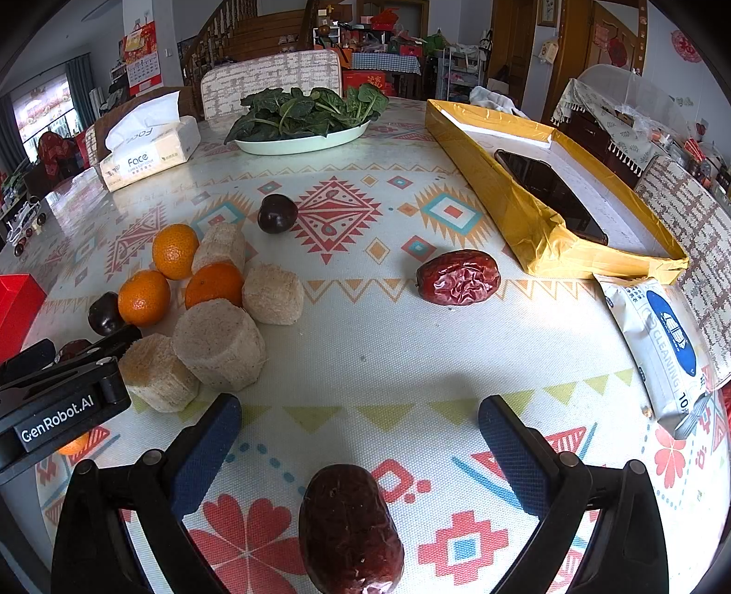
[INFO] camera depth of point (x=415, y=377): 12.2 cm
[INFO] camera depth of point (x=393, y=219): 19.6 cm
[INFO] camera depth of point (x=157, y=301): 12.6 cm
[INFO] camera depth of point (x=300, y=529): 6.5 cm
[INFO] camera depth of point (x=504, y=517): 8.0 cm
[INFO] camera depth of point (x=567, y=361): 12.5 cm
